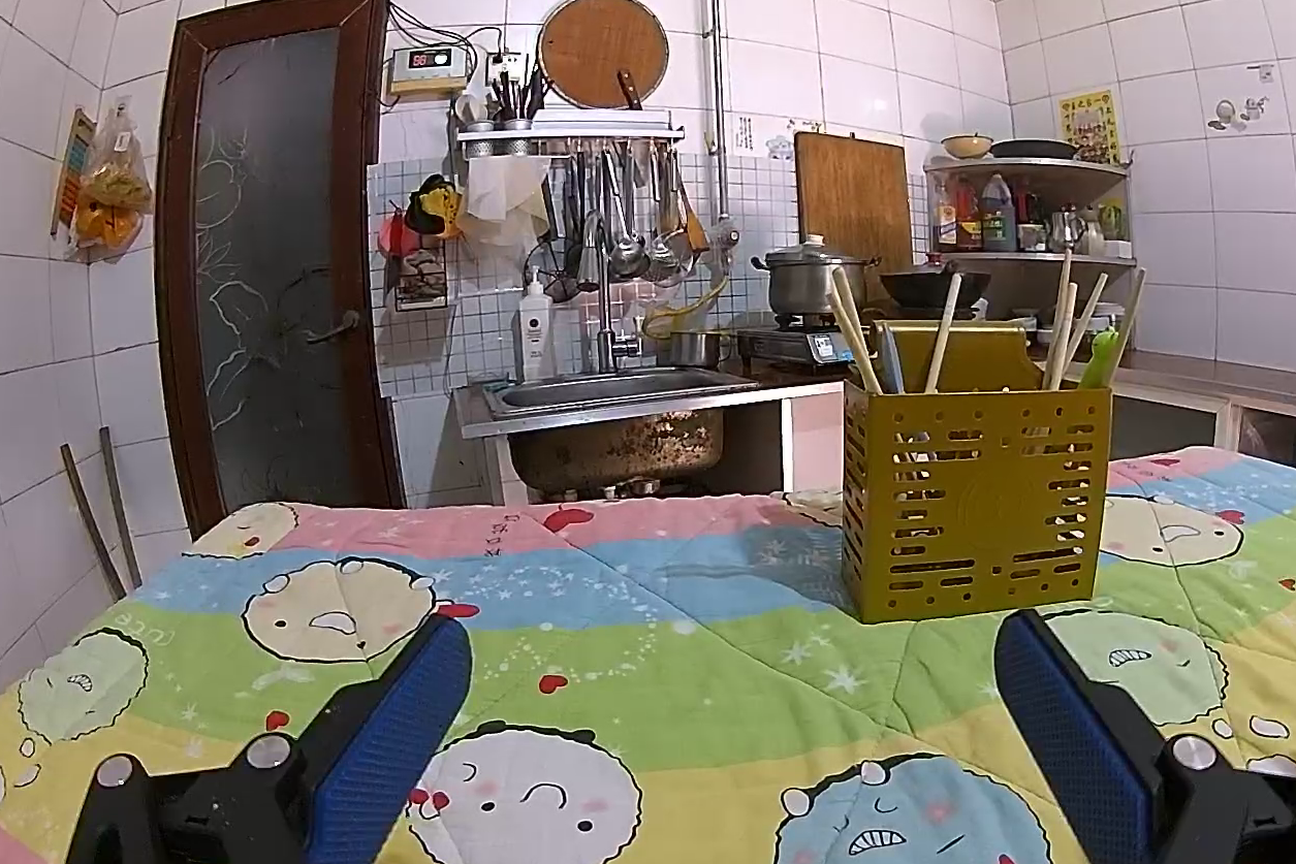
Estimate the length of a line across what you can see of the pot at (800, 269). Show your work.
Real span ≈ 27.3 cm
Edge pixels: (769, 293), (875, 259)
Apparent span = sqrt((875 - 769)^2 + (293 - 259)^2) = 111 px
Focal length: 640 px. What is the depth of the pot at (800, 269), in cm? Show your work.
Depth = focal length * real span / apparent span = 640 * 27.3 / 111 = 157.4 cm
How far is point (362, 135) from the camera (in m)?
1.284
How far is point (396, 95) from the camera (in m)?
1.286
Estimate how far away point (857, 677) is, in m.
0.286
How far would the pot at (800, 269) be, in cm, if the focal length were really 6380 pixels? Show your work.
Depth = focal length * real span / apparent span = 6380 * 27.3 / 111 = 1569.1 cm
